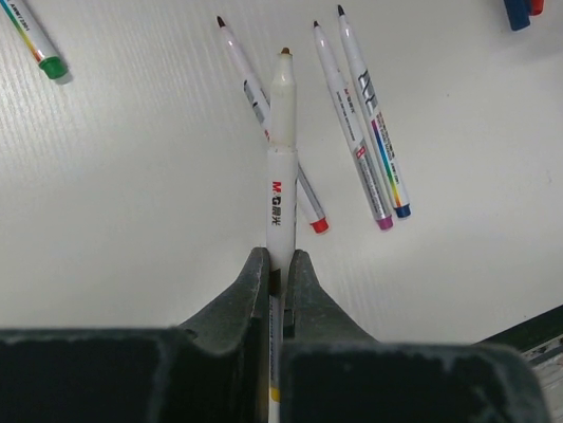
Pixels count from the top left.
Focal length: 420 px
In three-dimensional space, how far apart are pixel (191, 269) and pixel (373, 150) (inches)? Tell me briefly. A string stretched from pixel (191, 269) to pixel (373, 150) would measure 5.2 inches.
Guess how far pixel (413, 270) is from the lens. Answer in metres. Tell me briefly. Looking through the camera, pixel (413, 270) is about 0.270 metres away.
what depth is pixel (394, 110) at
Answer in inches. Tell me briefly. The depth of pixel (394, 110) is 10.2 inches.
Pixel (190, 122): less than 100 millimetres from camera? No
